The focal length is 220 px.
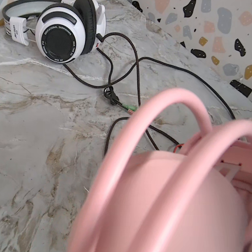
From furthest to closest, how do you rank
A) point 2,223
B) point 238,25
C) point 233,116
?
1. point 238,25
2. point 233,116
3. point 2,223

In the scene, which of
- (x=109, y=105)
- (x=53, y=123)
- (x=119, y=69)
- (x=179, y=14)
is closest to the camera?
(x=53, y=123)

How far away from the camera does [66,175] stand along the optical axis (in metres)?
0.329

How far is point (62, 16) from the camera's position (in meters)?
0.399

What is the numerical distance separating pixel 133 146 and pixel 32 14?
0.591m

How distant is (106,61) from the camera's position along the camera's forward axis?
0.531 metres

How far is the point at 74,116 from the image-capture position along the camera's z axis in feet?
1.316

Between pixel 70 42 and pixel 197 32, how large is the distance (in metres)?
0.438

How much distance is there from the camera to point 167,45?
66.2cm

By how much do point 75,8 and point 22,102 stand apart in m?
0.190

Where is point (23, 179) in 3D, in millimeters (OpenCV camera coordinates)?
(-152, 74, 298)

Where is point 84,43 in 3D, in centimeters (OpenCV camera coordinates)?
(-8.6, -15.0, 44.4)

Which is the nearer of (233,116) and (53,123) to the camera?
(53,123)

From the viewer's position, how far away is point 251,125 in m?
0.092

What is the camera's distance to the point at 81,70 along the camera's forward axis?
481 millimetres

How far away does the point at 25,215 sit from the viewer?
271 mm

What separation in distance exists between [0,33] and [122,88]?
0.962 ft

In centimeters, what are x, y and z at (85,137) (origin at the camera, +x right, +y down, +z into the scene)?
(-7.5, 2.0, 38.5)

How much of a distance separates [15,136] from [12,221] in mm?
131

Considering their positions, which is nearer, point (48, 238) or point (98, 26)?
point (48, 238)

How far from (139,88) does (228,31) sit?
32.9 cm

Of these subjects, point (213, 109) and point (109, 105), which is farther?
point (213, 109)

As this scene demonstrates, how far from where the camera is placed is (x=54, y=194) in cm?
30.3
